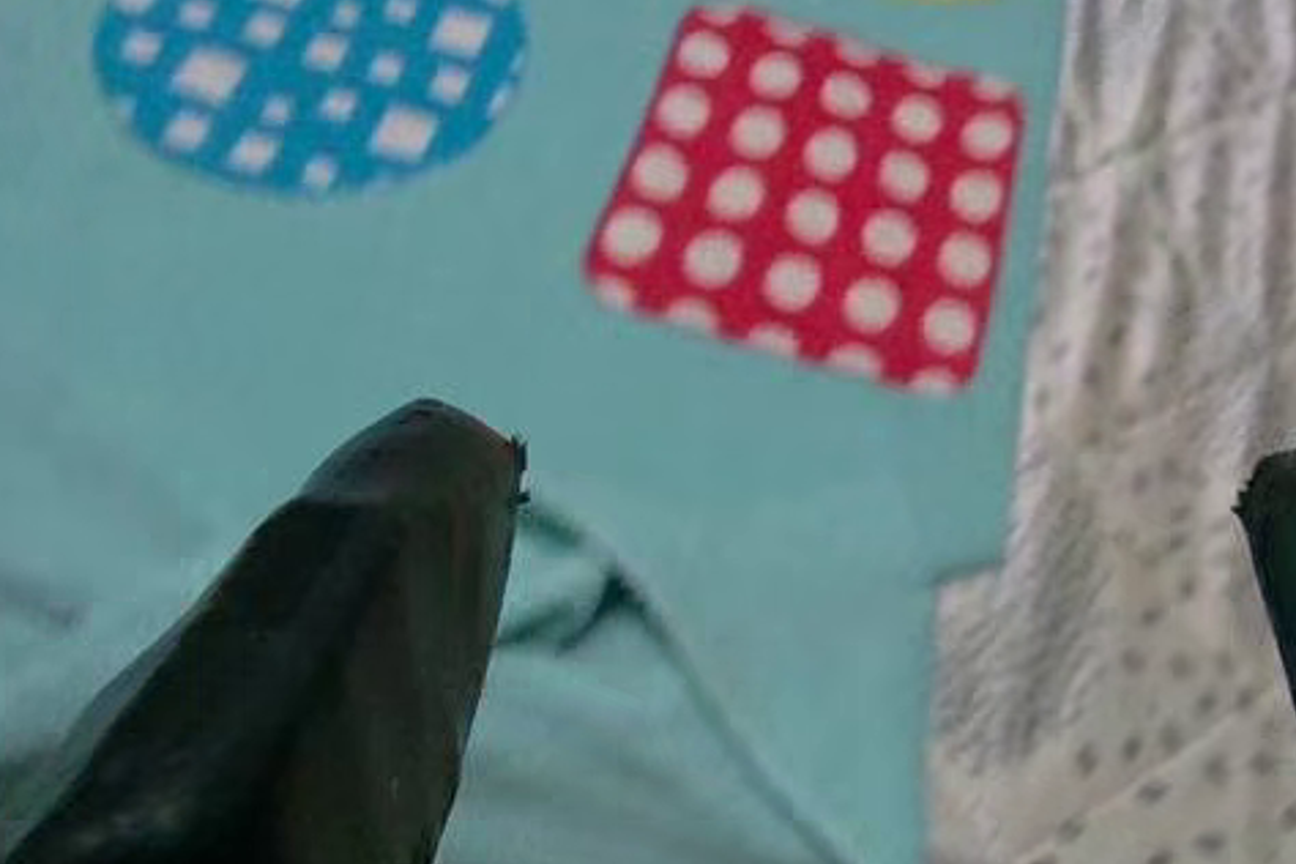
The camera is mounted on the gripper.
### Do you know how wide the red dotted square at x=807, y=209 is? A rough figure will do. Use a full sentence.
The span of the red dotted square at x=807, y=209 from edge to edge is 13 centimetres.

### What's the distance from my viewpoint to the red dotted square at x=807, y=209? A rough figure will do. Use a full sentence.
Along the camera's viewing axis, the red dotted square at x=807, y=209 is 39 centimetres out.

